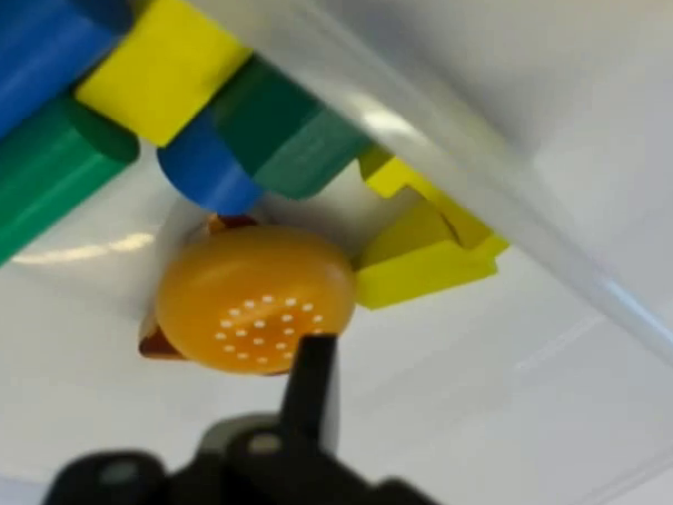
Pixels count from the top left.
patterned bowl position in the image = No patterned bowl visible.
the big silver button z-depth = No big silver button in view.
